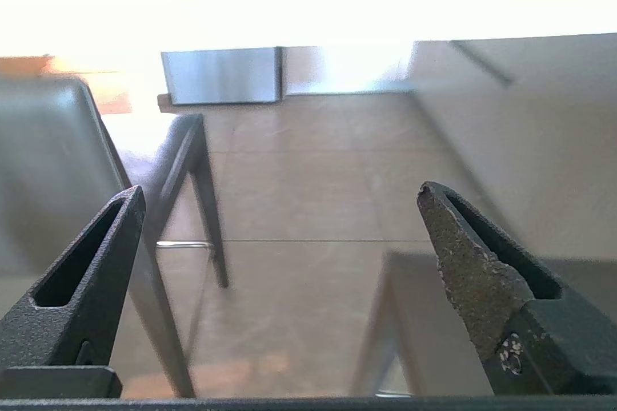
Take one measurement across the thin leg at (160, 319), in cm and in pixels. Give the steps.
Real span ≈ 4.3 cm
Edges: (142, 325), (172, 316)
Apparent span = √((172 - 142)² + (325 - 316)²) = 31 px
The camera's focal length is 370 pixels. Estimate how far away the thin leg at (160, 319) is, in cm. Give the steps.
Distance = focal length · real span / apparent span = 370 · 4.3 / 31 = 51.3 cm
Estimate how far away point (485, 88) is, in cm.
122.6
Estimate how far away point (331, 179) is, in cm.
149.0
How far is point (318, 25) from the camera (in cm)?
28.0
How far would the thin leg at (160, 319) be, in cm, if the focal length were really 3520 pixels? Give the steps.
Distance = focal length · real span / apparent span = 3520 · 4.3 / 31 = 488.3 cm
